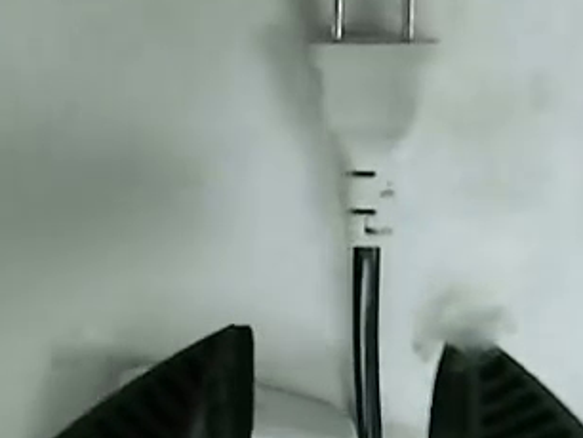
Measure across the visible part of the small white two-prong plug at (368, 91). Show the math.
True size: about 1.9 cm
Edges: (321, 81), (416, 102)
Size in pixels = sqrt((416 - 321)^2 + (102 - 81)^2) = 97 px
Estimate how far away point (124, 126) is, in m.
0.162
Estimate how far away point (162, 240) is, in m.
0.168
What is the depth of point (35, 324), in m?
0.170
